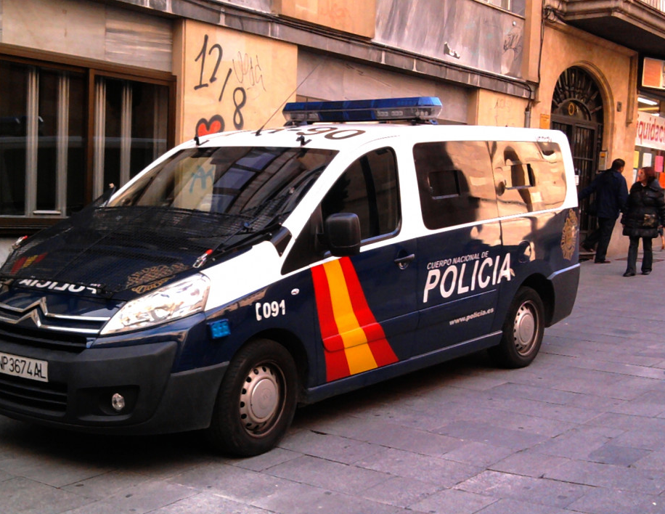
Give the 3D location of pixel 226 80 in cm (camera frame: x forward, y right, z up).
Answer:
(1031, -116, 192)

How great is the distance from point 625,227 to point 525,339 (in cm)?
812

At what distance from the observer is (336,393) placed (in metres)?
5.99

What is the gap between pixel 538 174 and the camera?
27.0 feet

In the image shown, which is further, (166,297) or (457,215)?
(457,215)

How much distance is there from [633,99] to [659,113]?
2.56m

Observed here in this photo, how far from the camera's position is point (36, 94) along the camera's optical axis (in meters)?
8.54

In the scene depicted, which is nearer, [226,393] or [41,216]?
[226,393]

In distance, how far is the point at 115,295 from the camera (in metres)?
5.01

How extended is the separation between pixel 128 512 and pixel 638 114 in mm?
18253

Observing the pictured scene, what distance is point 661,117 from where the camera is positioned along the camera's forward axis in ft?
72.7

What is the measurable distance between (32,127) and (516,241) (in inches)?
174

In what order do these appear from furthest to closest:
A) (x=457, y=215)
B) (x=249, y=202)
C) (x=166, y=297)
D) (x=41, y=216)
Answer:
1. (x=41, y=216)
2. (x=457, y=215)
3. (x=249, y=202)
4. (x=166, y=297)

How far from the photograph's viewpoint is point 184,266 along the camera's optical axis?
204 inches

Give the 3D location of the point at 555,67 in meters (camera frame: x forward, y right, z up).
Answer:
(17.19, 3.99, 3.39)

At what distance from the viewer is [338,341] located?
5956 mm

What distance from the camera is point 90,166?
903 centimetres

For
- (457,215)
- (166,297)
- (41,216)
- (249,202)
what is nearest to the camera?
(166,297)

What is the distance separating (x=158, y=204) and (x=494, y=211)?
9.09ft

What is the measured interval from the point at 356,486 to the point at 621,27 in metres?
14.6

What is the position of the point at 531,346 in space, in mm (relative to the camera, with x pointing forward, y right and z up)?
(8317, 1743, -786)

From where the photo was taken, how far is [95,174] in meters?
9.19

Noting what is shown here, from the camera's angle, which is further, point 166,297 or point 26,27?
point 26,27
